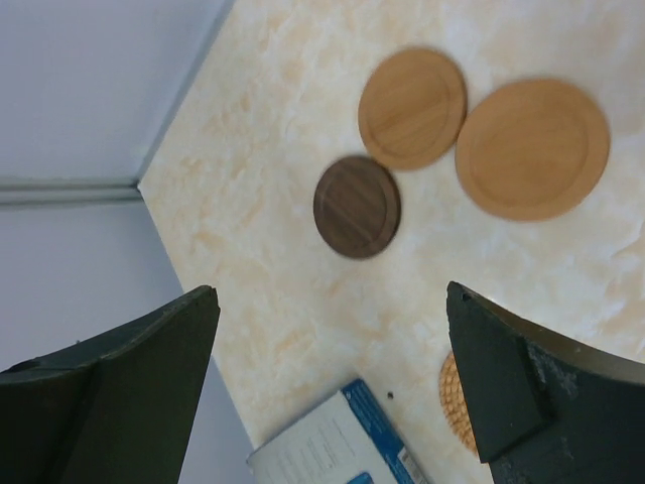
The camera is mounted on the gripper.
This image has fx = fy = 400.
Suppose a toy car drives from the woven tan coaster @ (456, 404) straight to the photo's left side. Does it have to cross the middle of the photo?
yes
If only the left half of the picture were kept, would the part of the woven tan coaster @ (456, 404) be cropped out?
yes
